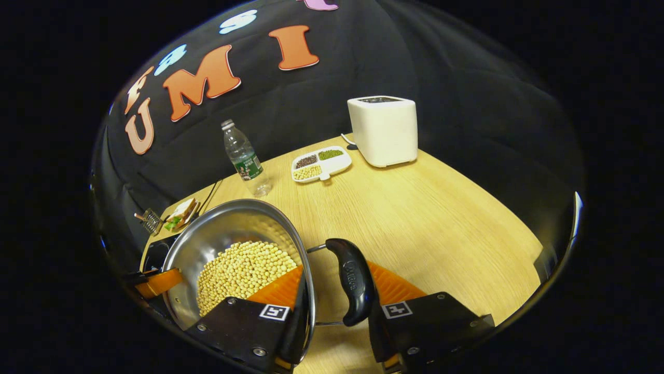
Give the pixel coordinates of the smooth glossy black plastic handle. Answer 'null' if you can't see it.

(350,280)

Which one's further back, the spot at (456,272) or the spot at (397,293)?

the spot at (456,272)

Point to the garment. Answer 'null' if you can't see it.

null

